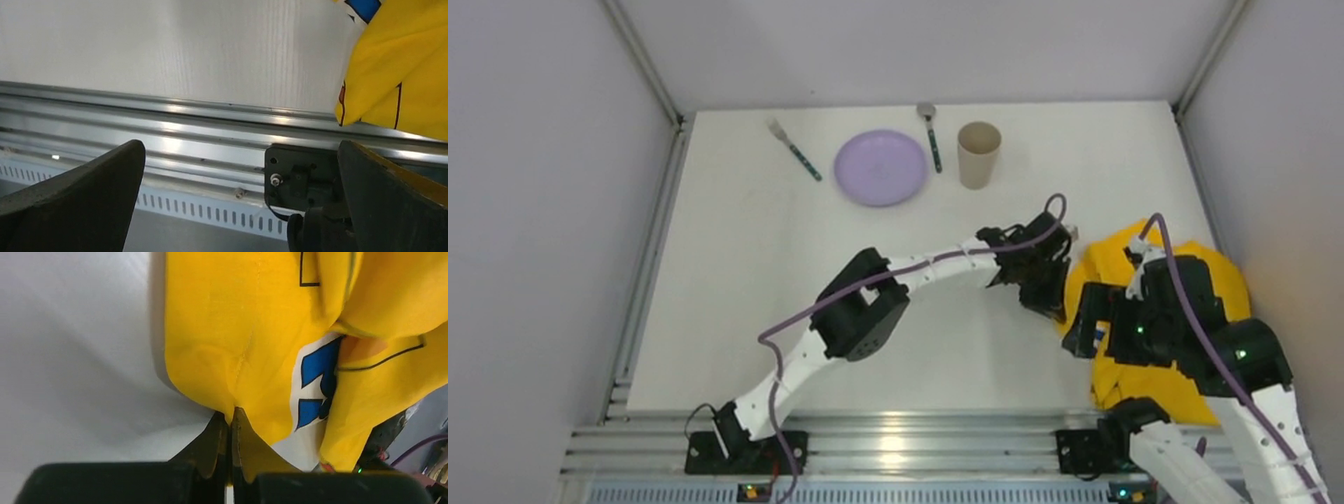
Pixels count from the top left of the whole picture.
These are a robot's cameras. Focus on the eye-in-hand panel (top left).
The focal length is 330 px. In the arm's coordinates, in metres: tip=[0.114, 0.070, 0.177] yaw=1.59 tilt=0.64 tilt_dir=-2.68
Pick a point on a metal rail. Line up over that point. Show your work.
Metal rail: at (149, 112)
Going straight down, the gripper lands at: (297, 68)
Gap right in the image ≈ -0.167 m
Gap up in the image ≈ -0.065 m
Image right, in the arm's axes = (cos(yaw), sin(yaw)) = (cos(1.59), sin(1.59)) = (-0.019, 1.000)
Image up, in the arm's axes = (-sin(yaw), cos(yaw)) = (-1.000, -0.019)
Move = gap right * image right + gap up * image up = -0.167 * (-0.019, 1.000) + (-0.065) * (-1.000, -0.019) = (0.068, -0.166) m
New position = tip + move = (0.114, 0.070) + (0.068, -0.166) = (0.182, -0.096) m
Length of the move = sqrt(0.068^2 + (-0.166)^2) = 0.179 m
Lined up before the move (within 0.02 m)? 0.179 >= 0.02, so no
